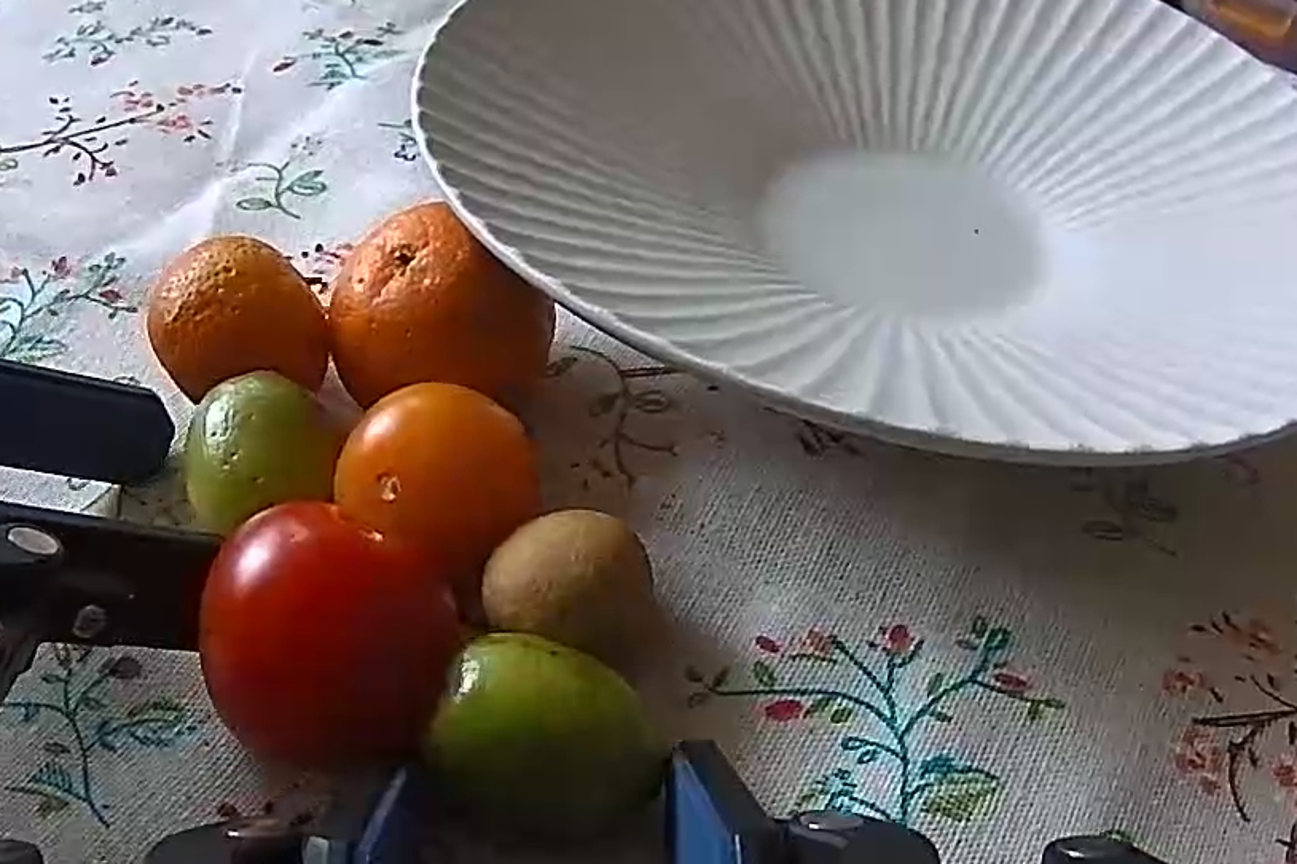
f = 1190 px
Before I pick it up, is the red tomato at 327,625 wider than 6 centimeters? (Y/N) Answer: N
How much is the distance from the red tomato at 327,625 to the white ribbed plate at 921,187? (Unit: centimeters) Answer: 18.7
How far from the camera would you say the red tomato at 327,625 is? (Unit: centimeters) Answer: 14.2
